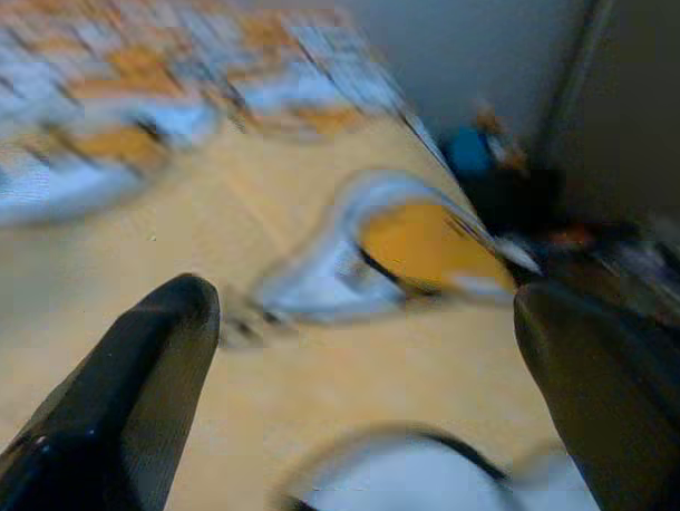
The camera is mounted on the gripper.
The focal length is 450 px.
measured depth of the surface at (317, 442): 17.8cm.
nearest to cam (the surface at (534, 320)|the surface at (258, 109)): The surface at (534, 320).
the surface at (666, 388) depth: 6.3cm.
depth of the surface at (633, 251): 86.6cm.
